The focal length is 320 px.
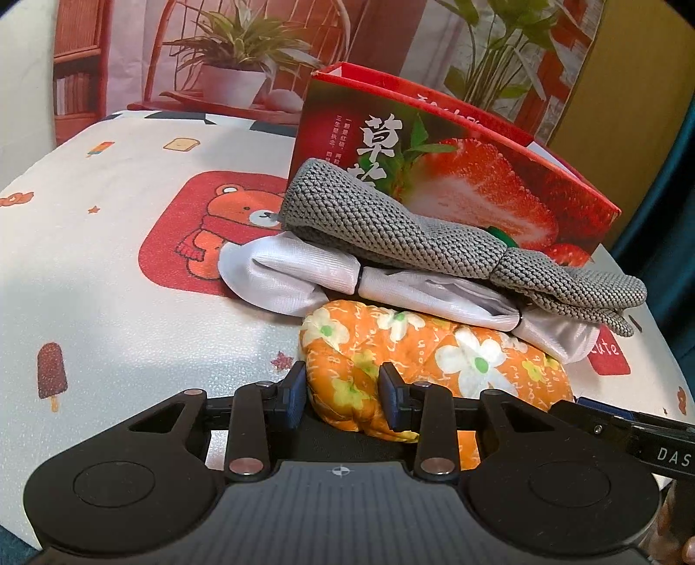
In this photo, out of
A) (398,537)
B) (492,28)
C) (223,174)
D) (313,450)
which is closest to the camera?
(398,537)

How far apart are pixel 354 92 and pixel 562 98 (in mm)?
656

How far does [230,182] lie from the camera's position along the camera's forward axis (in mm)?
295

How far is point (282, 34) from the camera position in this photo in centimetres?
46.3

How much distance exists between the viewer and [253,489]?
5.2 centimetres

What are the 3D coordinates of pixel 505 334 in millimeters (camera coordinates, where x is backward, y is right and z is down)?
(-179, 100, 29)

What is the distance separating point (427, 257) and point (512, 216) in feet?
0.432

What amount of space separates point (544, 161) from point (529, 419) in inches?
8.39

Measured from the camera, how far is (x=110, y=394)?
12.6cm

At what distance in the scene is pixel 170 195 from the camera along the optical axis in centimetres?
25.8

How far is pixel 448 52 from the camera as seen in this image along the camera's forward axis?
1.600 ft

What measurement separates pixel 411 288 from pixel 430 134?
12.2 centimetres

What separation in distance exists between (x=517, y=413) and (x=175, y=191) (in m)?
0.305

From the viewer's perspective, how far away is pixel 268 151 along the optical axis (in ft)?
1.209

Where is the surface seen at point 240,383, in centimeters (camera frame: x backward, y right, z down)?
(-15.6, -5.3, 5.0)

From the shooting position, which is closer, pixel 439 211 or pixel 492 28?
pixel 439 211

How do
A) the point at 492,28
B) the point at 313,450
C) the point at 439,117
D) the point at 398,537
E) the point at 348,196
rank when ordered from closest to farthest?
the point at 398,537 → the point at 313,450 → the point at 348,196 → the point at 439,117 → the point at 492,28

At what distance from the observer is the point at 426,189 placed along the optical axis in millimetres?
237

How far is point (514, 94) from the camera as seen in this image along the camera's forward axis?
0.529m

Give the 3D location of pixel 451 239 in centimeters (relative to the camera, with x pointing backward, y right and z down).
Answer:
(-16.5, 5.8, -2.5)

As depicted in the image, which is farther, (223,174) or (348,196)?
(223,174)

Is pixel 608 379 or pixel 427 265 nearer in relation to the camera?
pixel 427 265
